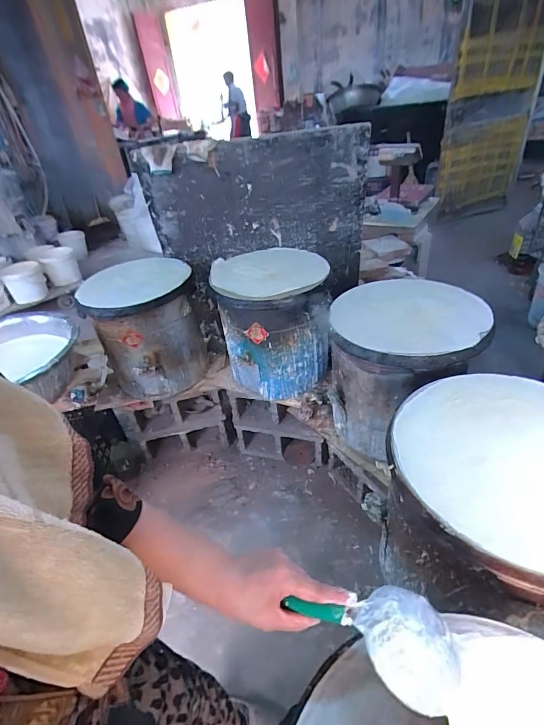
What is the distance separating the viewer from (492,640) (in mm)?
408

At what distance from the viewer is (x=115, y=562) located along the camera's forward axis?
0.770 feet

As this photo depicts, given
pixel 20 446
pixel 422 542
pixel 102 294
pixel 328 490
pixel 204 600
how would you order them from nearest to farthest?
pixel 20 446 → pixel 204 600 → pixel 422 542 → pixel 102 294 → pixel 328 490

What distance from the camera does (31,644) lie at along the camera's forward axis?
186 millimetres

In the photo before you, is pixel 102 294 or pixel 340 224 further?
pixel 340 224

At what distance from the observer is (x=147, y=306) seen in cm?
121.1

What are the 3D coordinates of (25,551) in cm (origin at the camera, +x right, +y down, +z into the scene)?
(-12.1, 9.3, 18.7)

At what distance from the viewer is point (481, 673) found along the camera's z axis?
38.4cm

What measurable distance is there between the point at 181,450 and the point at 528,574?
1548 mm

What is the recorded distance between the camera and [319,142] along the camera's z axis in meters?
1.24

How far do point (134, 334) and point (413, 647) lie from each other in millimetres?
1148

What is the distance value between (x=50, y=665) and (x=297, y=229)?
1.47 meters

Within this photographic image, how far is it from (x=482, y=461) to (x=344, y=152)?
3.601ft

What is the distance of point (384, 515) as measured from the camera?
2.623 ft

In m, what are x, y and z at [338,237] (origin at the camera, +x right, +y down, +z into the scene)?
(0.268, -0.505, 1.532)

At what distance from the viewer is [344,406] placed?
108.8 cm

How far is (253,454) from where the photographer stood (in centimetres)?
176.9

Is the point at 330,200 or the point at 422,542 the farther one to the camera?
the point at 330,200

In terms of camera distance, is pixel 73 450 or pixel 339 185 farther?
pixel 339 185

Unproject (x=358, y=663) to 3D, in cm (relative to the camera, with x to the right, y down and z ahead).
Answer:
(9.2, 31.9, 40.5)

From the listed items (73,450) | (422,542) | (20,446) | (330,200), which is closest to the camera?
(20,446)

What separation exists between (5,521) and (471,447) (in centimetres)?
61.8

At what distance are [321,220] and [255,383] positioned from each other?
0.68 m
